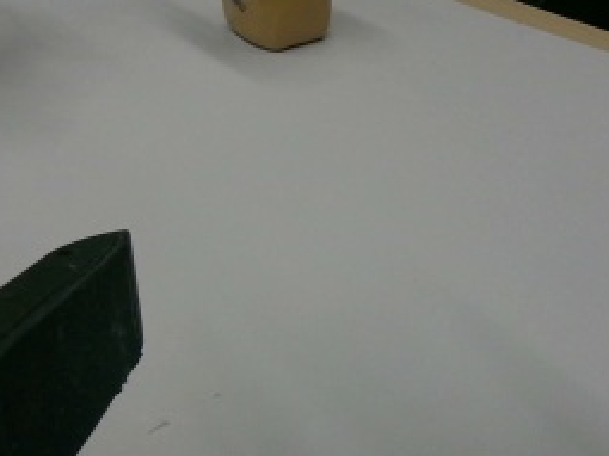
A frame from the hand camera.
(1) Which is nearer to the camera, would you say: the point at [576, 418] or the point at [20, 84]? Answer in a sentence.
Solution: The nearer to the camera, of the point at [576, 418] and the point at [20, 84], is the point at [576, 418].
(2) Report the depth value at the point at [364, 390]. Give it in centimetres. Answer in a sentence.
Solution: The distance from the camera to the point at [364, 390] is 17.1 centimetres.
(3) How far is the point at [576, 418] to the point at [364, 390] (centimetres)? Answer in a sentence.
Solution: Going straight from the point at [576, 418] to the point at [364, 390] covers 6.8 centimetres.
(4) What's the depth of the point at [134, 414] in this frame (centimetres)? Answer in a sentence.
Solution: The image puts the point at [134, 414] at a depth of 16.8 centimetres.
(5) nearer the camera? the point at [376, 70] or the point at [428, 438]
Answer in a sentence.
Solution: When the point at [376, 70] and the point at [428, 438] are compared by distance to the camera, the closer is the point at [428, 438].
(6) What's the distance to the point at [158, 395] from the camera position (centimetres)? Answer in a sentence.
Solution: Along the camera's viewing axis, the point at [158, 395] is 17.3 centimetres out.
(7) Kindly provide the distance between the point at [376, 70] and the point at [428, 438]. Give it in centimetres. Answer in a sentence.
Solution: The distance from the point at [376, 70] to the point at [428, 438] is 25.2 centimetres.
